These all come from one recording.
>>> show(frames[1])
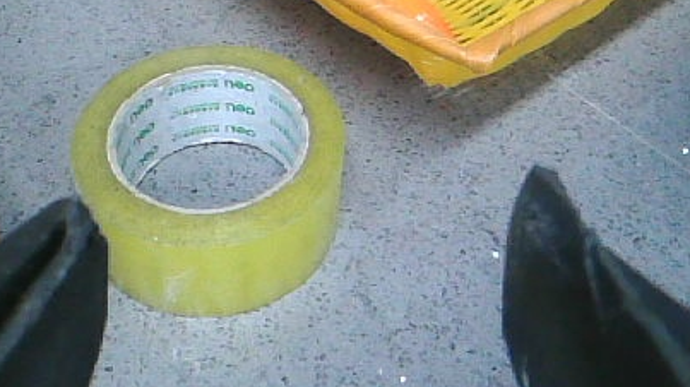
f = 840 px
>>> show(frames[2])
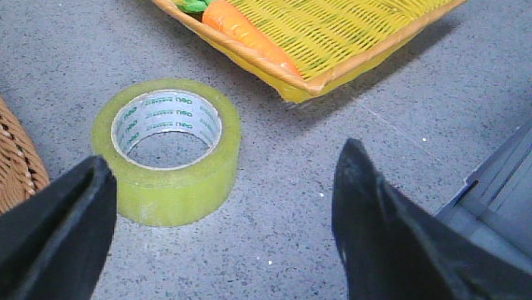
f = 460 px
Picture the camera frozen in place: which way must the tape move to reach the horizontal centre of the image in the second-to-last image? right
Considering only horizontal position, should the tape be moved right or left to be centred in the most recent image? right
